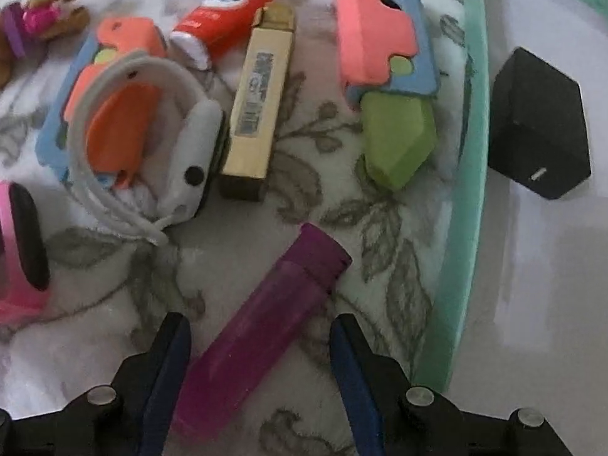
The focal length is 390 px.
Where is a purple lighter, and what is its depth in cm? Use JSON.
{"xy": [296, 288], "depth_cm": 11.8}
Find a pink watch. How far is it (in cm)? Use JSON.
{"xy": [14, 273], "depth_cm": 11.1}
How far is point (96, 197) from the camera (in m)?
0.107
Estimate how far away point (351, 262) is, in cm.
12.3
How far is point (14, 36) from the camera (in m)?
0.137
